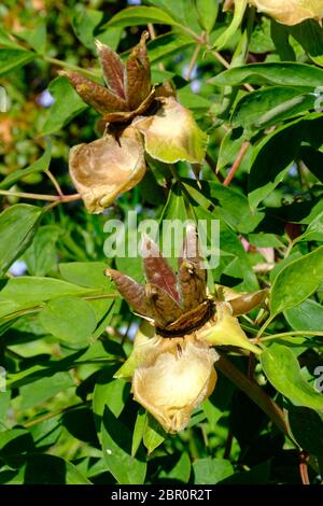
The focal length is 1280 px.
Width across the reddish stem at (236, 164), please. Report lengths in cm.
0.3 cm.
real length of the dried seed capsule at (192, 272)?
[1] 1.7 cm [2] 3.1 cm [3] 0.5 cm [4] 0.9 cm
2
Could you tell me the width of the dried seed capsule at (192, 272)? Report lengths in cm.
1.0 cm.
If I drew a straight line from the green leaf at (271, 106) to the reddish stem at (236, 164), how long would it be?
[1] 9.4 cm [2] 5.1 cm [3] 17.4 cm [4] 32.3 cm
1
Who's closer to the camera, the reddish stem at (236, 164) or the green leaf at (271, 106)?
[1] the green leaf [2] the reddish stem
1
